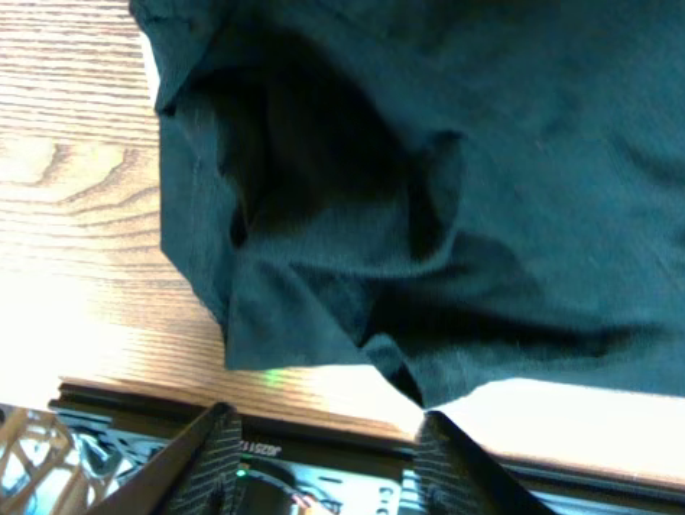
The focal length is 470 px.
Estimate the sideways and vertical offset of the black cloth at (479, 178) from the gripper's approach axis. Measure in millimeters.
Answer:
right: 49, up: 28
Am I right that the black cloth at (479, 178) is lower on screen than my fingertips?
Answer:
No.
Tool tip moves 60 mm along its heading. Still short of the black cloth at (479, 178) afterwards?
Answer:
Yes.
